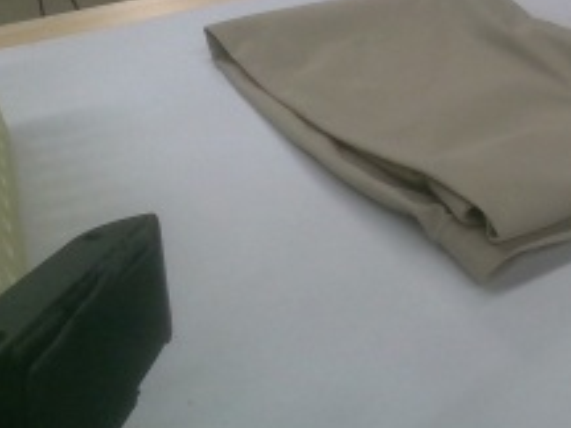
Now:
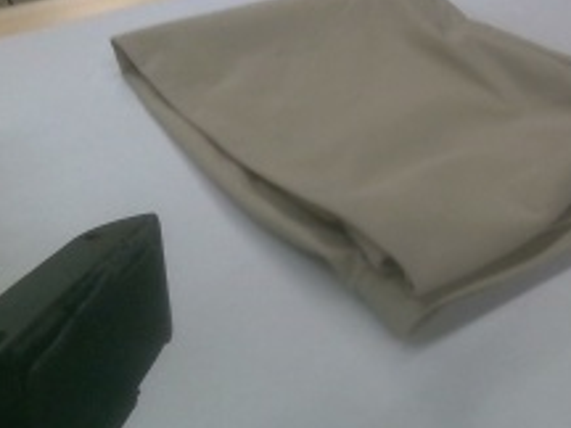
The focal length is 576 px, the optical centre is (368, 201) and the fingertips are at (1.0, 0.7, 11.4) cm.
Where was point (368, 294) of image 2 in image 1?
[451, 244]
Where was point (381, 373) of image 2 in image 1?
[461, 314]
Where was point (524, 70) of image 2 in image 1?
out of view
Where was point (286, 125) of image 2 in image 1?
[368, 103]
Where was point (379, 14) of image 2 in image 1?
[449, 10]
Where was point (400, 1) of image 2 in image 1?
out of view
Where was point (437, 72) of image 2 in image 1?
[505, 61]
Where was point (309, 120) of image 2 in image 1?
[389, 100]
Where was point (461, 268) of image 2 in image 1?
[538, 220]
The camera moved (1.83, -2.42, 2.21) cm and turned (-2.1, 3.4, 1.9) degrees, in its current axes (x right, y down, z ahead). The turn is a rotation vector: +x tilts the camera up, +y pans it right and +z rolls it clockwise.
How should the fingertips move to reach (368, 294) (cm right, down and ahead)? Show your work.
Same point in image 1: (451, 244)
Lens distortion: small
Without the rotation = (451, 244) rotated by (2.1, -3.4, -1.9) degrees = (417, 220)
Shift in y = 220 - 294 = -74 px
Pixels from centre = 220 - 201 = 19 px
Depth = (focal length × move down - pixels from centre × move ahead) / shift = (576 × (-2.42) - 19 × 2.21) / (-74) = (-1393.92 - 41.99) / (-74) = -1435.91 / (-74) = 19.4 cm
Right of the camera = (x - centre x) × depth / focal length = (368 - 368) × 19.4 / 576 = 0.0 cm
Down from the camera = (y - centre y) × depth / focal length = (294 - 201) × 19.4 / 576 = 3.1 cm
From the fingertips = (right, down, depth) - fingertips = (0.0, 3.1, 19.4) - (1.0, 0.7, 11.4) = (-1.0, 2.4, 8.0) cm
Between the fingers? no
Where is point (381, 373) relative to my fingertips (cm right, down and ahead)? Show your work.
Same point in image 1: (461, 314)
Lens distortion: small
Without the rotation = (461, 314) rotated by (2.1, -3.4, -1.9) degrees = (429, 289)
Shift in y = 289 - 373 = -84 px
Pixels from centre = 289 - 201 = 88 px
Depth = (focal length × move down - pixels from centre × move ahead) / shift = (576 × (-2.42) - 88 × 2.21) / (-84) = (-1393.92 - 194.48) / (-84) = -1588.4 / (-84) = 18.9 cm
Right of the camera = (x - centre x) × depth / focal length = (381 - 368) × 18.9 / 576 = 0.4 cm
Down from the camera = (y - centre y) × depth / focal length = (373 - 201) × 18.9 / 576 = 5.6 cm
From the fingertips = (right, down, depth) - fingertips = (0.4, 5.6, 18.9) - (1.0, 0.7, 11.4) = (-0.6, 4.9, 7.5) cm
Between the fingers? no
